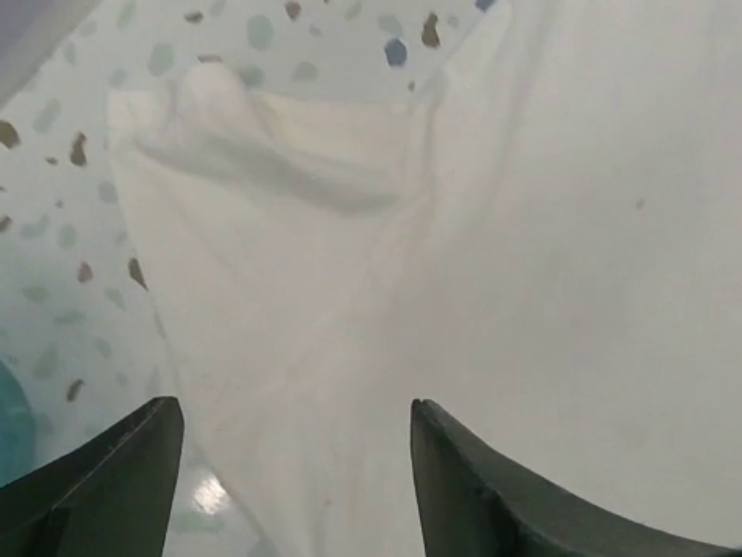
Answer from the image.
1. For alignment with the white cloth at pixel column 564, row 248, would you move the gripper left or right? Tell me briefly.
For the white cloth, it's right.
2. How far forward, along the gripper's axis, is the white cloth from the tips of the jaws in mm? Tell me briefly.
Something like 152mm.
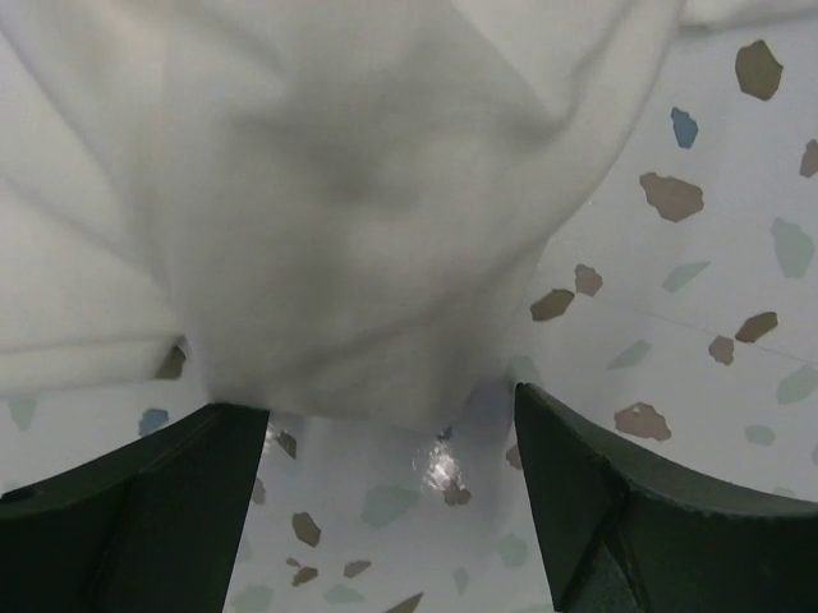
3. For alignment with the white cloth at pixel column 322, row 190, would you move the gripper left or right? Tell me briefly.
For the white cloth, it's left.
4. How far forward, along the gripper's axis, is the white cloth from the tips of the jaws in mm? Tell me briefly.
Something like 11mm.
